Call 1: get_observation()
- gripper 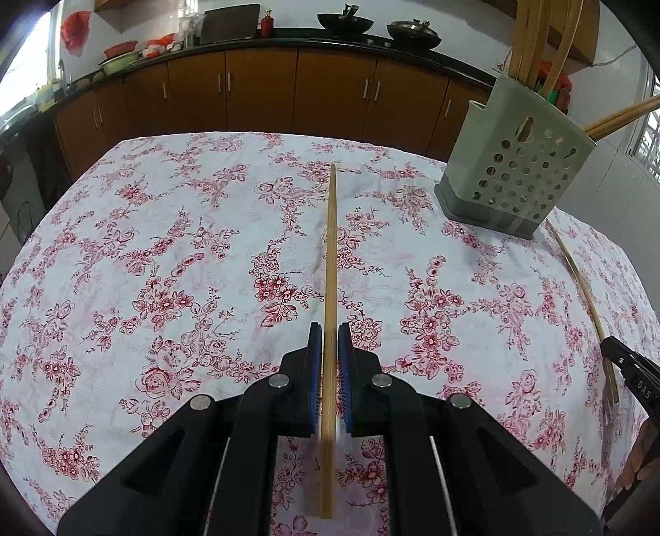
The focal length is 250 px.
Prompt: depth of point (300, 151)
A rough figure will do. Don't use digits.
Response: twenty-six centimetres

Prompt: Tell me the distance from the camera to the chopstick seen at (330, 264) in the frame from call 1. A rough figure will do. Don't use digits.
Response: fifteen centimetres

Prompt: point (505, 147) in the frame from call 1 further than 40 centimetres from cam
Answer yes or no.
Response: no

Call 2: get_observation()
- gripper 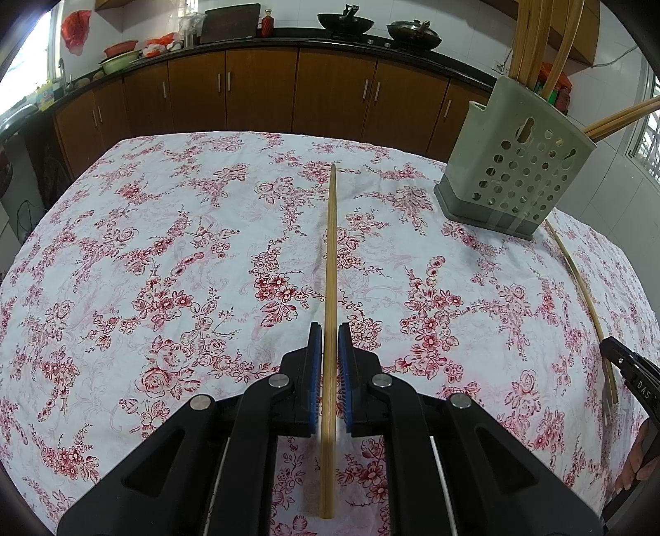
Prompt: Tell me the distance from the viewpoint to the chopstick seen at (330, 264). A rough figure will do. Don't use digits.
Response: fifteen centimetres

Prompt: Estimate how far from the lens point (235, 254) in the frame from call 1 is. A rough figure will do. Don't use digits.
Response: sixteen centimetres

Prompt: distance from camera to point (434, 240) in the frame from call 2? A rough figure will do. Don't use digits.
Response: nineteen centimetres

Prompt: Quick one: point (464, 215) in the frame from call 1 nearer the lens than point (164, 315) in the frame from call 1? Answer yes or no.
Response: no

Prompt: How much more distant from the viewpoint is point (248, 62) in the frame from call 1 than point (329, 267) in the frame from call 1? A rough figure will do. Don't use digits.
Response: seventy-six centimetres

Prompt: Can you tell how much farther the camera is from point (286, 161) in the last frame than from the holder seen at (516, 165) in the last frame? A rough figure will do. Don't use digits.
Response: eight centimetres

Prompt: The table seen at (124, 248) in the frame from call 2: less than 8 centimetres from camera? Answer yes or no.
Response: no

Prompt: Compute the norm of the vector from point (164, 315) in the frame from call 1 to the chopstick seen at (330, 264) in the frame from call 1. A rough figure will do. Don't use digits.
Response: ten centimetres

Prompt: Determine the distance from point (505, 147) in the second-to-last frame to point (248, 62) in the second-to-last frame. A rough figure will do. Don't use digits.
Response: one hundred thirty-two centimetres

